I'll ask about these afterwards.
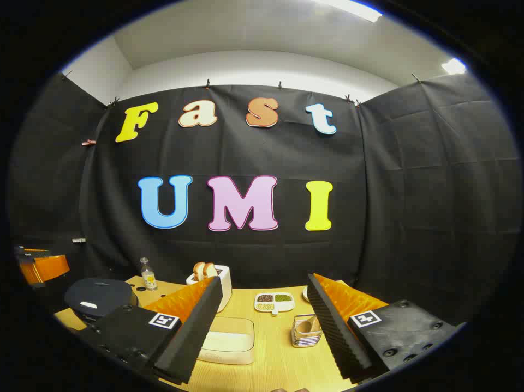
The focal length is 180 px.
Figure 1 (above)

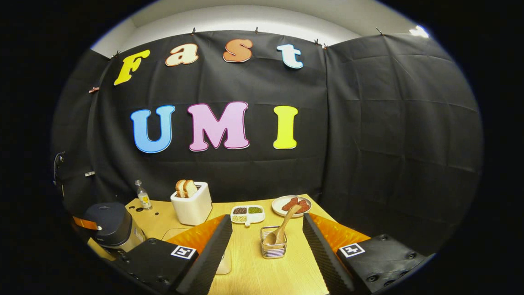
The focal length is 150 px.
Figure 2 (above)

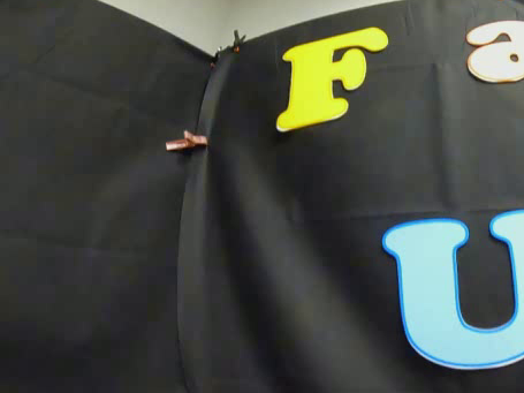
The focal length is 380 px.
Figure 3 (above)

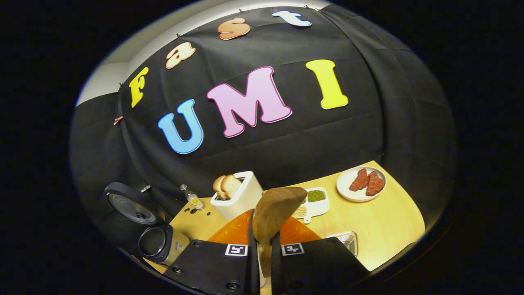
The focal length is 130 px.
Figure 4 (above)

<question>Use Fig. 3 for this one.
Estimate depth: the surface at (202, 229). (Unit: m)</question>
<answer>0.887 m</answer>
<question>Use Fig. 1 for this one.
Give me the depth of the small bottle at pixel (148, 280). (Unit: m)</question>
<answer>0.600 m</answer>
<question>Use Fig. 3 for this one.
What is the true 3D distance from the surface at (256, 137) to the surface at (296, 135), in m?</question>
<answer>0.113 m</answer>
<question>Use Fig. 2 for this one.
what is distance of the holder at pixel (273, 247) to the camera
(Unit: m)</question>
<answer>0.338 m</answer>
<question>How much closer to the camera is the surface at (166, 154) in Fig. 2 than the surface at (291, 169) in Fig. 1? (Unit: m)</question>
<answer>0.241 m</answer>
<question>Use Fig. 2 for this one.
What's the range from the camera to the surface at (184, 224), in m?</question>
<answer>0.520 m</answer>
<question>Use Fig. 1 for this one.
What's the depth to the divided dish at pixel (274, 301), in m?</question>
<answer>0.605 m</answer>
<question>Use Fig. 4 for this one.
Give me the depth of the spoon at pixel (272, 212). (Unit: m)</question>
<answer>0.077 m</answer>
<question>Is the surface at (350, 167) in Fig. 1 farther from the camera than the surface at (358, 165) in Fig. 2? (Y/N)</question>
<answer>Y</answer>
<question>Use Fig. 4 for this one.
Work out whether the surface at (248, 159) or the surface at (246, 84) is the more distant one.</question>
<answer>The surface at (248, 159)</answer>
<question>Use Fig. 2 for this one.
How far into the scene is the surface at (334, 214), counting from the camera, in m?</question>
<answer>0.969 m</answer>
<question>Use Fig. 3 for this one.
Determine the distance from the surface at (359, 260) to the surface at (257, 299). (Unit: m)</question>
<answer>0.240 m</answer>
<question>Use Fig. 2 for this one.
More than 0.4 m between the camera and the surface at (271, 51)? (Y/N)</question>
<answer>Y</answer>
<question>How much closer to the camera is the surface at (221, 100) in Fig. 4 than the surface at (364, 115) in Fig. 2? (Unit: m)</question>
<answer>0.245 m</answer>
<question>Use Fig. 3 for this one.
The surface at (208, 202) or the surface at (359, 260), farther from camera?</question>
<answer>The surface at (208, 202)</answer>
